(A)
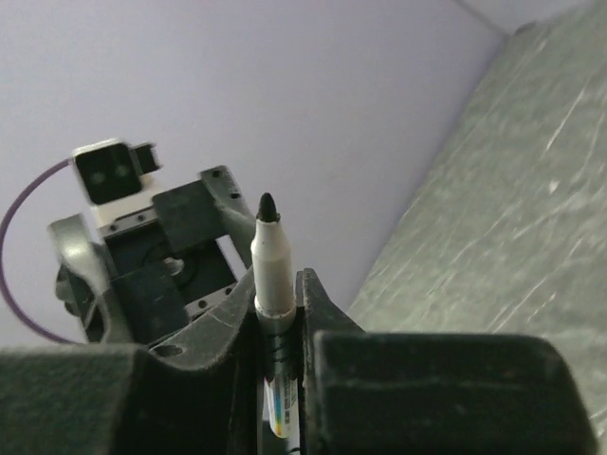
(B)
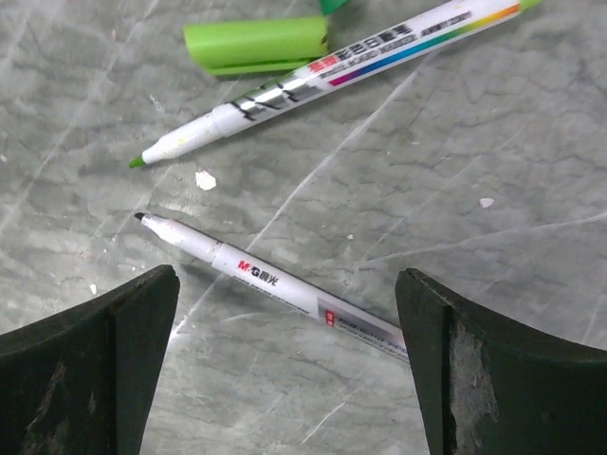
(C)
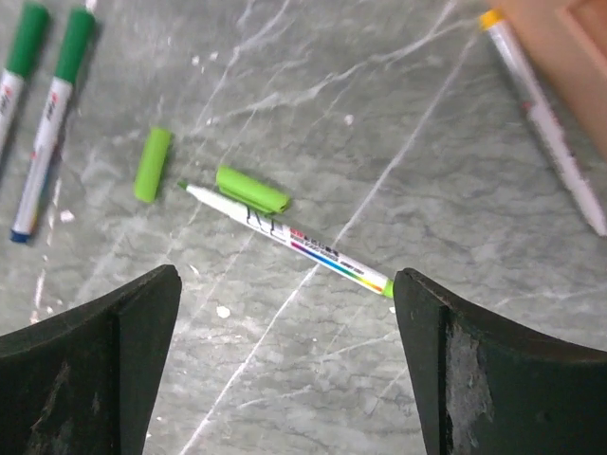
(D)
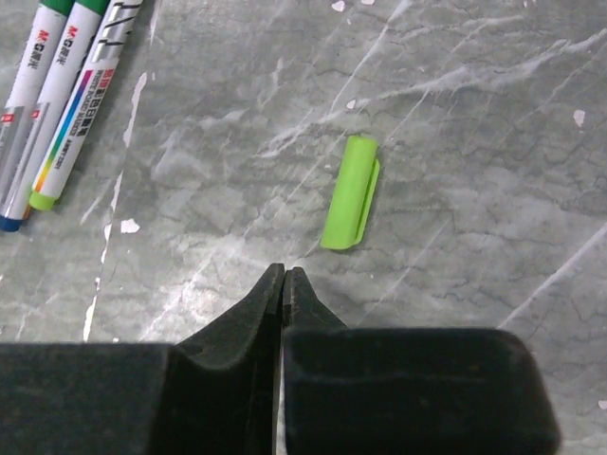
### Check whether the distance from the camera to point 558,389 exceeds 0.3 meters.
No.

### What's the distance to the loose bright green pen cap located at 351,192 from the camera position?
0.149 meters.

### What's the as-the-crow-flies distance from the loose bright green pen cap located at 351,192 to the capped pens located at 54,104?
0.123 meters.

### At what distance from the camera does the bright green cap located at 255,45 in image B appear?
0.120 meters.

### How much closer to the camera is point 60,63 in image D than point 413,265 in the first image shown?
0.493 meters.

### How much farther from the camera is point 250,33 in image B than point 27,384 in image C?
0.050 meters.

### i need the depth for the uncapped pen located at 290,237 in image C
0.232 meters.

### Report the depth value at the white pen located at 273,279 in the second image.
0.155 meters.

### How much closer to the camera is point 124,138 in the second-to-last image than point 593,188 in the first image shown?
0.160 meters.

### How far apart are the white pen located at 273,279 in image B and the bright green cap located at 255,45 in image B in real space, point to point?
0.081 meters.

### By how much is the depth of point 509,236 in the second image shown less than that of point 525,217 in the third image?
0.075 meters.

